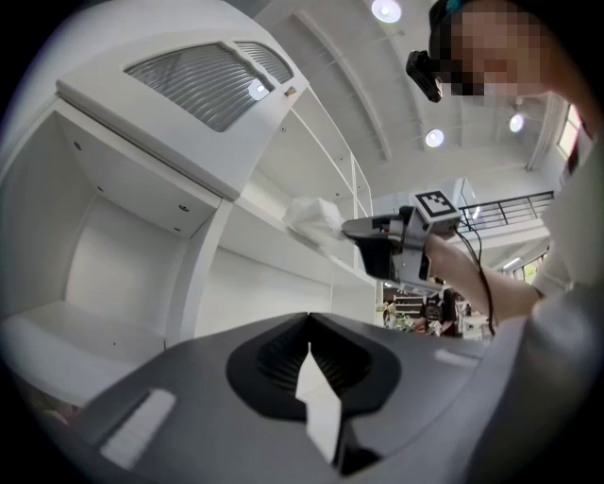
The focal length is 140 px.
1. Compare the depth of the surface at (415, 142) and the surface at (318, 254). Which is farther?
the surface at (415, 142)
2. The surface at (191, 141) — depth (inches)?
~4.2 inches
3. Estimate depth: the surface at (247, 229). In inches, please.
~8.9 inches
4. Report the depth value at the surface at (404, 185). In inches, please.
~178.0 inches
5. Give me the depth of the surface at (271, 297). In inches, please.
~17.9 inches
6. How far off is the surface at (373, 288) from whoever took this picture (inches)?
~25.0 inches
